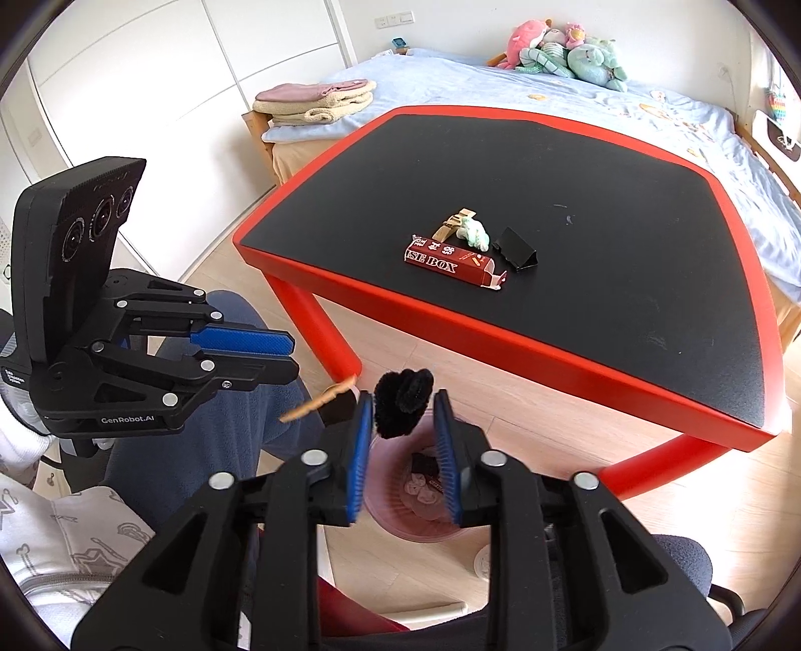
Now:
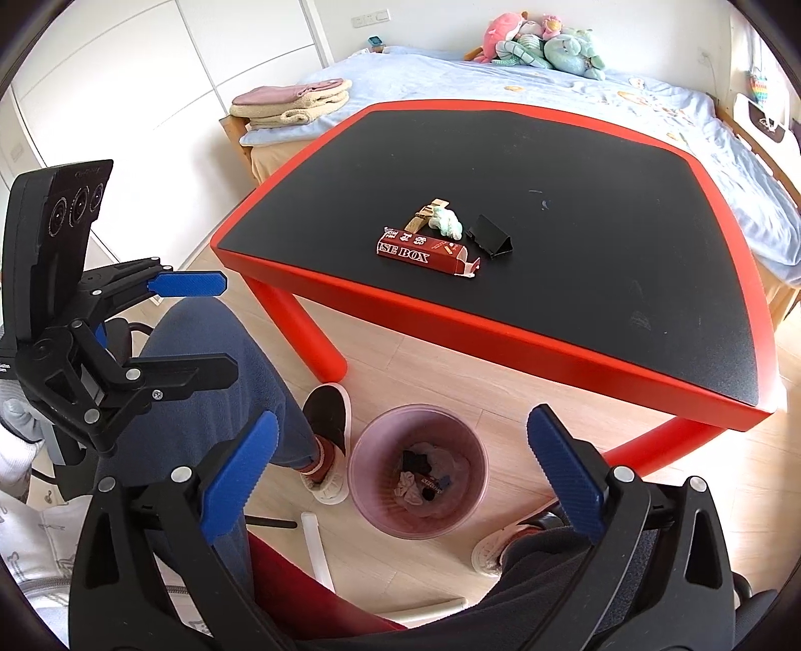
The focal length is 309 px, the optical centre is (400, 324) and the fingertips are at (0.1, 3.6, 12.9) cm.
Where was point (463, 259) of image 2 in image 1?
[490, 271]
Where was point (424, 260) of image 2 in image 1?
[451, 270]
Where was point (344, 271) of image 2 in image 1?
[368, 275]
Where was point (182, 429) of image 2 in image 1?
[202, 428]
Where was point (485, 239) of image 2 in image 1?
[511, 252]
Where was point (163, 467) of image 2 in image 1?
[177, 466]
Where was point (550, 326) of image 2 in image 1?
[568, 340]
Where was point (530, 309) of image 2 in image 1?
[551, 324]
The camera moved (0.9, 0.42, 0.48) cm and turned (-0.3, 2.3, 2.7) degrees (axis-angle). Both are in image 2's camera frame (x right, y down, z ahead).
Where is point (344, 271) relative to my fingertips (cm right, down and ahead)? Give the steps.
Match in image 1: (368, 275)
Lens distortion: too large to triangulate
Estimated depth ≈ 27.5 cm
Right of the camera = (x - centre x) * depth / focal length = (344 - 400) * 27.5 / 309 = -5.0 cm
Down from the camera = (y - centre y) * depth / focal length = (271 - 324) * 27.5 / 309 = -4.7 cm
From the fingertips = (right, down, depth) - fingertips = (-5.0, -4.7, 27.5) - (0.1, 3.6, 12.9) = (-5.1, -8.3, 14.6) cm
Between the fingers? no
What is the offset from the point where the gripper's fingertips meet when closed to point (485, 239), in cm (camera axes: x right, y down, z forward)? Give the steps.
Match in image 1: (511, 252)
Lens distortion: small
With the camera's turn undone = (511, 252) rotated by (0.3, -2.3, -2.7) degrees = (494, 246)
Disparity in x = 494 - 485 = 9 px, too small to triangulate
Estimated depth ≈ 25.2 cm
Right of the camera ≈ 7.3 cm
Down from the camera ≈ -7.2 cm
From the fingertips = (right, down, depth) - fingertips = (7.3, -7.2, 25.2) - (0.1, 3.6, 12.9) = (7.2, -10.8, 12.3) cm
Between the fingers? no
